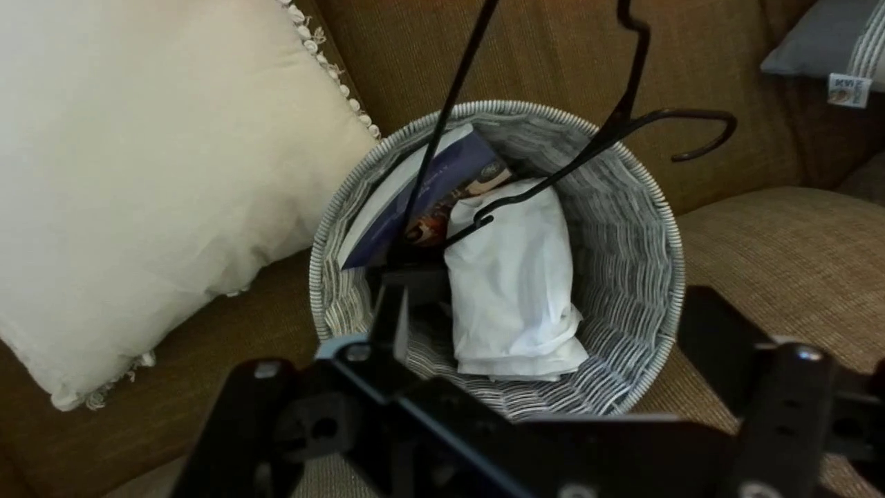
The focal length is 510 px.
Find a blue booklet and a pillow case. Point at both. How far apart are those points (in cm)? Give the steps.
Blue booklet: at (449, 173), depth ≈ 41.2 cm
Pillow case: at (514, 290), depth ≈ 47.6 cm
Gap in the image plane ≈ 11.8 cm
Depth gap = 47.6 - 41.2 = 6.4 cm
Straight-line distance = √(gap in the image plane² + depth gap²) = √(11.8² + 6.4²) = 13.4 cm
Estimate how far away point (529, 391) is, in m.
0.47
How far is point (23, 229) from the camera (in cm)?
43.6
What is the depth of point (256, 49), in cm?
47.0
